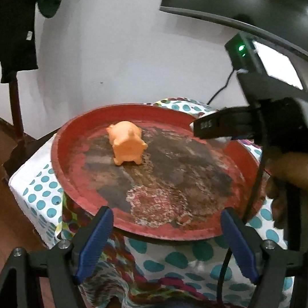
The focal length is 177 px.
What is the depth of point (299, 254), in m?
0.059
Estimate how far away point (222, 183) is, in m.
0.270
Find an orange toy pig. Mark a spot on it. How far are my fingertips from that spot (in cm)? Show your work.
Where the fingertips would meet: at (165, 205), depth ≈ 13.1 cm
Orange toy pig: at (127, 142), depth ≈ 23.8 cm
Ahead = object depth - fingertip depth = 23.8 - 13.1 = 10.7 cm
Right of the fingertips ≈ -5.2 cm
Down from the fingertips ≈ -5.9 cm
Distance = √(ahead² + right² + down²) = √(10.7² + (-5.2)² + (-5.9)²) = 13.3 cm
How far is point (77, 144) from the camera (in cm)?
27.1
